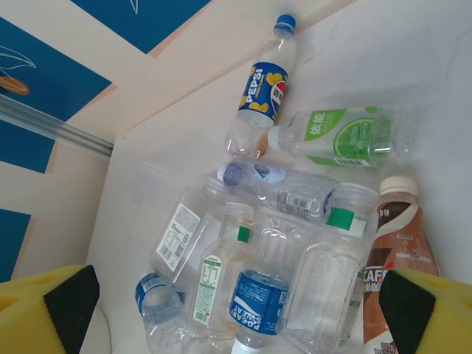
Q: If the blue-labelled bottle seen at column 273, row 68 tows the brown bottle seen at column 400, row 246 behind it, which way is the pair heading in the image, left or right?
A: Left.
Q: Does reaching the blue-labelled bottle seen at column 273, row 68 with the camera take a longer move than reaching the lime-labelled bottle seen at column 367, row 136?
A: Yes.
Q: If a vertical line is drawn on the image halfway between the lime-labelled bottle seen at column 367, row 136 and the blue-labelled bottle seen at column 273, row 68, is the blue-labelled bottle seen at column 273, row 68 to its left or right?
A: Left.
Q: Would the lime-labelled bottle seen at column 367, row 136 be left of centre in a horizontally flipped copy of this image?
A: Yes.
